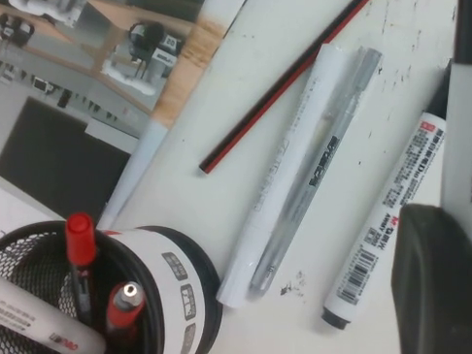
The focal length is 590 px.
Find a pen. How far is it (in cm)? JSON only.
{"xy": [301, 196], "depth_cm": 29.6}
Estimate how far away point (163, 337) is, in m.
0.221
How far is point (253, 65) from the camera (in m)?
0.305
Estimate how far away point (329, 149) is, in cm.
29.2
